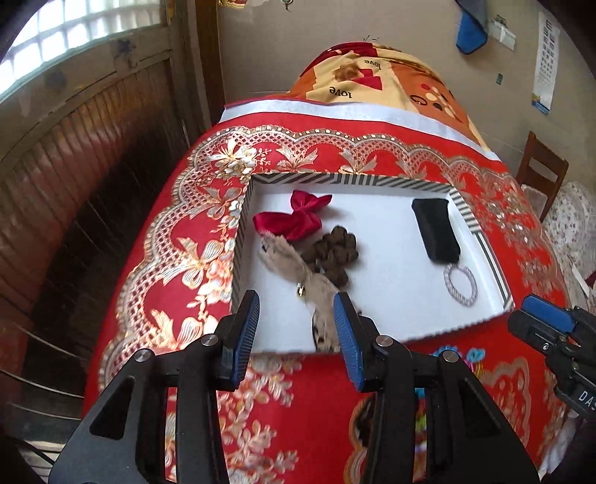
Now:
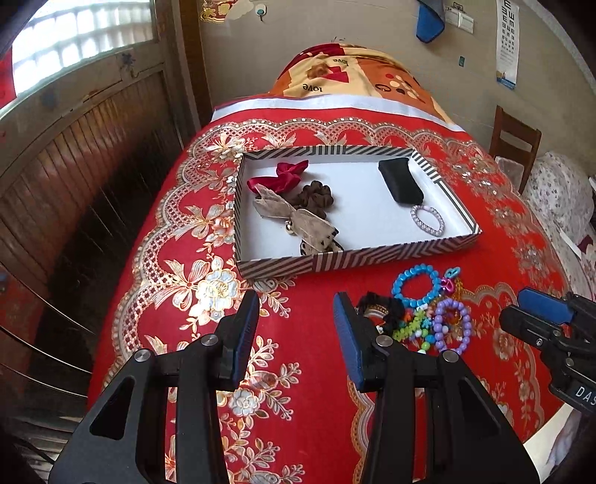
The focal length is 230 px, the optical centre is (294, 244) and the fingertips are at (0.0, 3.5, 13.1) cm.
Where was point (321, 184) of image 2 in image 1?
[345, 232]
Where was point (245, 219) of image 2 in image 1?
[247, 270]
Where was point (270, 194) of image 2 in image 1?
[280, 246]
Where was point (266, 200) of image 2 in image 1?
[274, 256]
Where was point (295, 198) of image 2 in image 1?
[311, 248]
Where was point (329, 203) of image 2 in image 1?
[353, 258]
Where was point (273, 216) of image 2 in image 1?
[282, 275]
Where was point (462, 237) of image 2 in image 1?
[496, 317]
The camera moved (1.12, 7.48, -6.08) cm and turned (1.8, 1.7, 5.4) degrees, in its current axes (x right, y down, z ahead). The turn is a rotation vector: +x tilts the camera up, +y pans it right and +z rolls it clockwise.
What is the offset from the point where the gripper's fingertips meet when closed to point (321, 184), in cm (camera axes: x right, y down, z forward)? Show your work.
Match in image 1: (345, 232)
Lens distortion: small
Corrected for the turn = (345, 232) rotated by (-1.8, -1.7, -5.4) degrees = (337, 235)
Parallax in y = 235 − 184 = 51 px
Pixels from centre = 235 − 244 = -9 px
Depth = (focal length × move down − pixels from centre × move ahead) ÷ parallax = (230 × 7.48 − (-9) × (-6.08)) ÷ 51 = (1720.4 − 54.72) ÷ 51 = 1665.68 ÷ 51 = 32.7 cm
Right of the camera ≈ 3.8 cm
Down from the camera ≈ -8.7 cm
From the fingertips = (right, down, depth) − fingertips = (3.8, -8.7, 32.7) − (0.0, 3.5, 13.1) = (3.8, -12.2, 19.6) cm
Between the fingers? no
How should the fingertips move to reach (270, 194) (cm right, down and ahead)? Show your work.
Match in image 1: (280, 246)
Lens distortion: small
Corrected for the turn = (280, 246) rotated by (-1.8, -1.7, -5.4) degrees = (274, 255)
Parallax in y = 255 − 194 = 61 px
Pixels from centre = 255 − 244 = 11 px
Depth = (focal length × move down − pixels from centre × move ahead) ÷ parallax = (230 × 7.48 − 11 × (-6.08)) ÷ 61 = (1720.4 − (-66.88)) ÷ 61 = 1787.28 ÷ 61 = 29.3 cm
Right of the camera ≈ -3.2 cm
Down from the camera ≈ -6.5 cm
From the fingertips = (right, down, depth) − fingertips = (-3.2, -6.5, 29.3) − (0.0, 3.5, 13.1) = (-3.2, -10.0, 16.2) cm
Between the fingers? no
